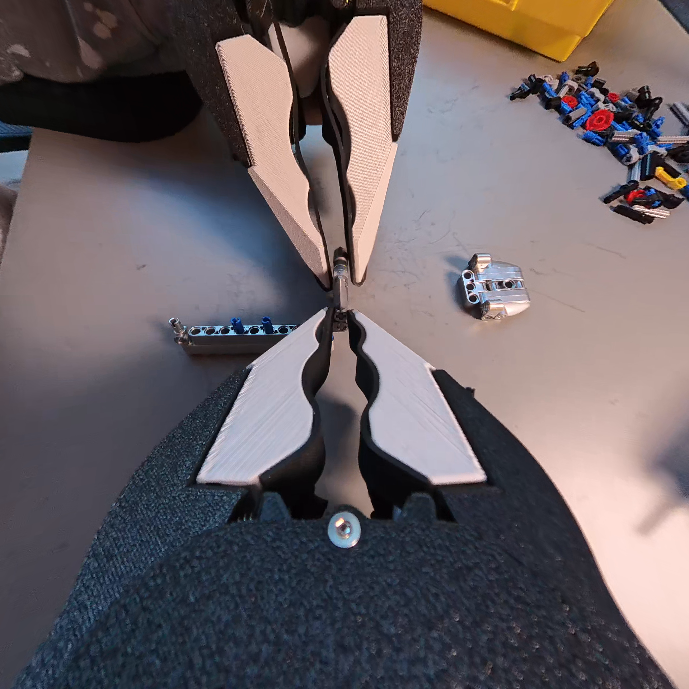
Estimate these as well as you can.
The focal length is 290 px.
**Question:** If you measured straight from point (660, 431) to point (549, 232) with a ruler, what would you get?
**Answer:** Approx. 13 cm.

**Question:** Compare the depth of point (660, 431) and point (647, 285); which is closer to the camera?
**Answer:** Point (660, 431).

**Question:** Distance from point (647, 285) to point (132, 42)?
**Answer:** Approx. 37 cm.

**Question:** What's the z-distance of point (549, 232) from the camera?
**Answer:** Approx. 20 cm.

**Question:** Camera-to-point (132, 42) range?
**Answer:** Approx. 19 cm.

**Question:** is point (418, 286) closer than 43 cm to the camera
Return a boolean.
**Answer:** True

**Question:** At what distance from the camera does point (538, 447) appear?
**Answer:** Approx. 16 cm.

